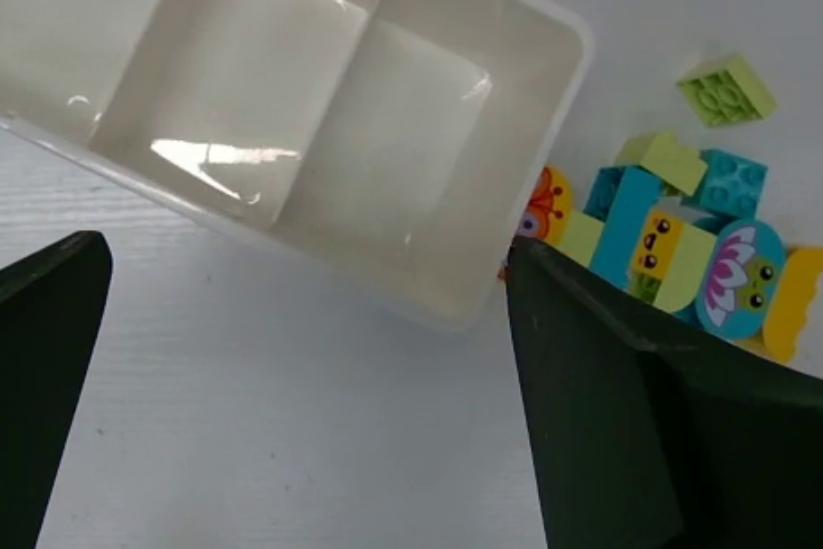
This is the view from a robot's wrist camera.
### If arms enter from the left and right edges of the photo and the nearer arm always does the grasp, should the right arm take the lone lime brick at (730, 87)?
yes

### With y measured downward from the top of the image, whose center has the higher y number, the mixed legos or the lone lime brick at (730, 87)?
the mixed legos

